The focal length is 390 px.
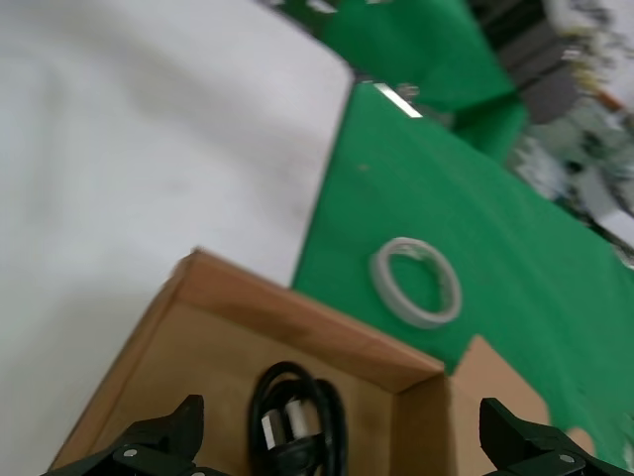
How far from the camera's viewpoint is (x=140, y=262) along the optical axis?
24.9 centimetres

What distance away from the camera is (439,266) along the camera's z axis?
1.286 ft

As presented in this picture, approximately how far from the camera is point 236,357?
0.800ft

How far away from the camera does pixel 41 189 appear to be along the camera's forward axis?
242 millimetres

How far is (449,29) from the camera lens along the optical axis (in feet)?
3.37

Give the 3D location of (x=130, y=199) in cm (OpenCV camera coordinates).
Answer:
(-13.2, -2.8, 27.0)

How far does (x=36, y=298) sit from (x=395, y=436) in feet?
0.78

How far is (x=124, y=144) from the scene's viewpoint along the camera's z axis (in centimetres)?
29.3

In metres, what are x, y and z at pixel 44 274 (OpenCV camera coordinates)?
(-0.155, 0.019, 0.217)

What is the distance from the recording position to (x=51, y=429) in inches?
7.16

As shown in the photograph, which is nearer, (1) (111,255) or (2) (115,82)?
(1) (111,255)

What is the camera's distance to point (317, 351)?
10.40 inches

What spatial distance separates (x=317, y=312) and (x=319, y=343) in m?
0.03

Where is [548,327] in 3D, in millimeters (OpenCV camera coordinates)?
(265, 101, 444)

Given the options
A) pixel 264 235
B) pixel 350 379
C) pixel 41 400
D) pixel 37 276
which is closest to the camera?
pixel 41 400

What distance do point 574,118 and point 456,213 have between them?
189.66 inches

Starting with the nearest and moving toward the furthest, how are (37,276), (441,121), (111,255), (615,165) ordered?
(37,276), (111,255), (441,121), (615,165)

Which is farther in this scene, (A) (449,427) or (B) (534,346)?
(B) (534,346)

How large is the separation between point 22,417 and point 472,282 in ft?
1.28

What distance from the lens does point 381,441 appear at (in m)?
0.26

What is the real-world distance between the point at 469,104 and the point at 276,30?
88.7 centimetres

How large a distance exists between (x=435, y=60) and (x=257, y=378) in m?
1.11

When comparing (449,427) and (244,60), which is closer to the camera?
(449,427)
